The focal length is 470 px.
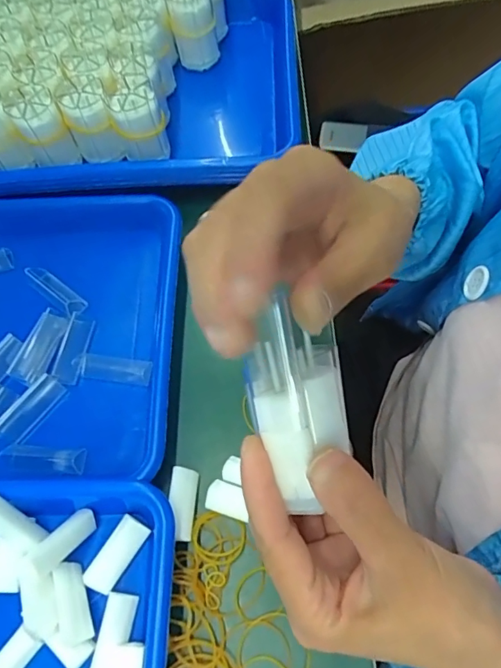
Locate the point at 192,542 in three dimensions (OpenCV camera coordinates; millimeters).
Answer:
(-37, 138, 294)

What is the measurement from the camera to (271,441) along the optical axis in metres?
0.18

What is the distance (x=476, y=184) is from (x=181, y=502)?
0.908 feet

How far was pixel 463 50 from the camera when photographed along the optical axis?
997 millimetres

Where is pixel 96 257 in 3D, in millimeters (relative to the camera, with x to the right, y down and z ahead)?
(-130, -59, 412)

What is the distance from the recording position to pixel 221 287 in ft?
0.51

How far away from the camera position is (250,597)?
0.28m

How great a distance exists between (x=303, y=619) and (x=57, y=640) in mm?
166

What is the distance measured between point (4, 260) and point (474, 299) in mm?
368

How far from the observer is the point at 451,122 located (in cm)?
31.9

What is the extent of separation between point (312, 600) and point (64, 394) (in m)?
0.25

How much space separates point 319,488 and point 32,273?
0.32 m

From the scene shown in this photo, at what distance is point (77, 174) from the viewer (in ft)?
1.35

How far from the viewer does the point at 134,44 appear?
1.369 ft

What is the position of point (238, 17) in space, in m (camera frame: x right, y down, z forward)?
(-0.012, -0.321, 0.526)

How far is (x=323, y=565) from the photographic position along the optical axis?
210 millimetres

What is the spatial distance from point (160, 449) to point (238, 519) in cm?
7.0

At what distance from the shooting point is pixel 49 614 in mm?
260
